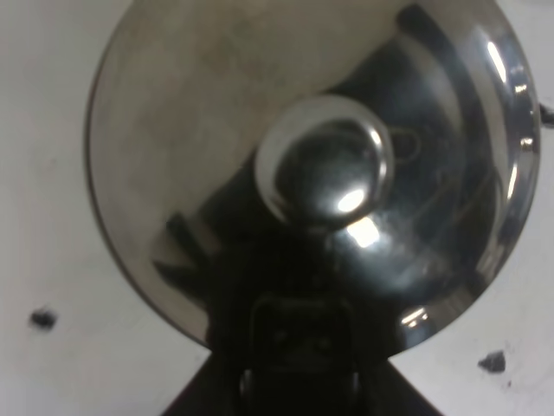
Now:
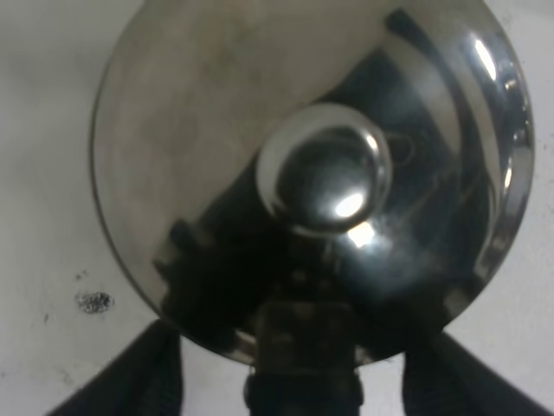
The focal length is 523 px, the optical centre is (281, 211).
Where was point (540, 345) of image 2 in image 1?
[510, 273]
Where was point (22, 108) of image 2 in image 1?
[98, 60]
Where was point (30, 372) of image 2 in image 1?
[94, 279]
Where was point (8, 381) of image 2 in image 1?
[74, 286]
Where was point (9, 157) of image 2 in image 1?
[85, 99]
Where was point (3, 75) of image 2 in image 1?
[83, 32]
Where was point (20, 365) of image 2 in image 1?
[86, 272]
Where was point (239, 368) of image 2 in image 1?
hidden
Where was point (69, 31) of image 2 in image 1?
out of view
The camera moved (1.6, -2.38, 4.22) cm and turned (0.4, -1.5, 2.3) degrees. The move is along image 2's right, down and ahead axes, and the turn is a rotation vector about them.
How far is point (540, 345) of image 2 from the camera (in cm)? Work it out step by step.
In image 1: (510, 273)
Lens distortion: small
With the camera's turn undone = (510, 273) rotated by (-0.4, 1.5, -2.3) degrees = (529, 268)
Disparity in y = 268 − 345 = -77 px
Pixels from centre = 268 − 211 = 57 px
Depth = (focal length × move down − pixels from centre × move ahead) / disparity = (523 × (-2.38) − 57 × 4.22) / (-77) = (-1244.74 − 240.54) / (-77) = -1485.28 / (-77) = 19.3 cm
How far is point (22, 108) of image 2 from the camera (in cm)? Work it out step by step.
In image 1: (98, 60)
Lens distortion: small
With the camera's turn undone = (98, 60) rotated by (-0.4, 1.5, -2.3) degrees = (108, 72)
Disparity in x = 108 − 22 = 86 px
Pixels from centre = 108 − 281 = -173 px
Depth = (focal length × move right − pixels from centre × move ahead) / disparity = (523 × 1.6 − (-173) × 4.22) / 86 = (836.8 − (-730.06)) / 86 = 1566.86 / 86 = 18.2 cm
